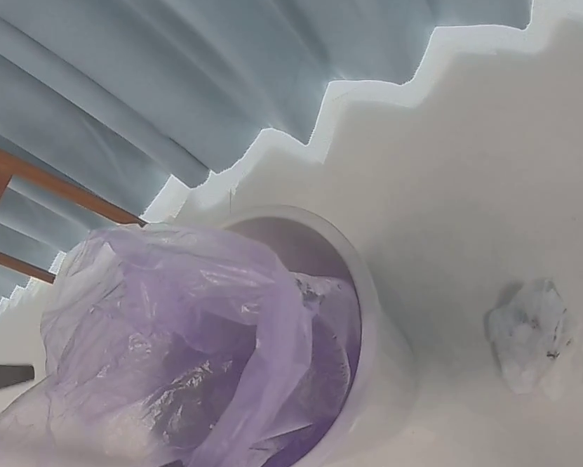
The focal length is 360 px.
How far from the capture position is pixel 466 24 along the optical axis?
566 mm

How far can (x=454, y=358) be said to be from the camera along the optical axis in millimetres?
388

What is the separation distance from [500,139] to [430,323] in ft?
0.846

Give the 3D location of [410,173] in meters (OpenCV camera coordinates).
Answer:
(0.170, -0.086, 0.524)

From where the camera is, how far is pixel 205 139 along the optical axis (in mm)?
682

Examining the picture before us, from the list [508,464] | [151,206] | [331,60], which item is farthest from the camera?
[151,206]

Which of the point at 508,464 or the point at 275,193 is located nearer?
the point at 508,464

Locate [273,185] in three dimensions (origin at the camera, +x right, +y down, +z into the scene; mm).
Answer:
(-32, -89, 669)

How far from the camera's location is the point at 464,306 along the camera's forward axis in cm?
40.9

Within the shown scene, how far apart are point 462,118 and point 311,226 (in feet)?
1.218

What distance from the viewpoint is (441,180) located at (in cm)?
49.3

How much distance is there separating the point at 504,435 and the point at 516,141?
1.137 ft

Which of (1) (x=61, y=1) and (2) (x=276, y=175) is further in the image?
(2) (x=276, y=175)

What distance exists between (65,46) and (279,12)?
32.9cm

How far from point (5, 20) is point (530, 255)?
2.483ft

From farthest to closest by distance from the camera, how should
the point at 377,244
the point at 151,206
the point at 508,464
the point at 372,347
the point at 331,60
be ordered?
the point at 151,206, the point at 331,60, the point at 377,244, the point at 508,464, the point at 372,347

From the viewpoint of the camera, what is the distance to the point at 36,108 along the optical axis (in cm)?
55.7

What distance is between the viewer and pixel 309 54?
58.3cm

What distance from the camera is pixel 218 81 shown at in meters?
0.610

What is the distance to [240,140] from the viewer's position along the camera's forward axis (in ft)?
2.304

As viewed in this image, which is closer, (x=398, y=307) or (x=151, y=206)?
(x=398, y=307)

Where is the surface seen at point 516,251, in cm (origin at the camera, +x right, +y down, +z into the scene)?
(26.0, 1.4, 40.4)

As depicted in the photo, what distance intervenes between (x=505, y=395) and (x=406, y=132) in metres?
0.381
